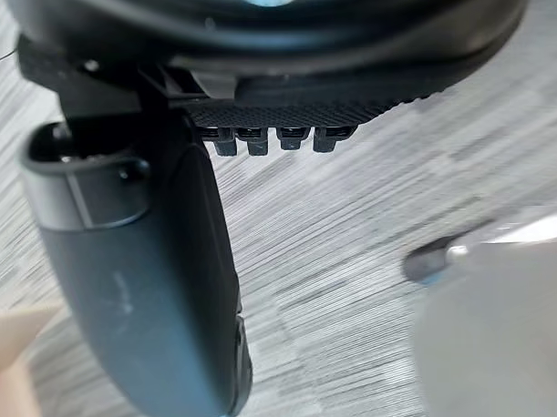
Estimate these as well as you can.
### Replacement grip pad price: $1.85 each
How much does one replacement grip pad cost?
$1.85 each

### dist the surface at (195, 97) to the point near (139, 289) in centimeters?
4.3 cm

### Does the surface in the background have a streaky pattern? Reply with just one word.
Yes

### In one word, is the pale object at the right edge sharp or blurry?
Blurry

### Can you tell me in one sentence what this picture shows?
Black and dark grey gripper parts loom close to the camera above a streaky grey surface, with a blurry pale object with a dark tip at the right edge.

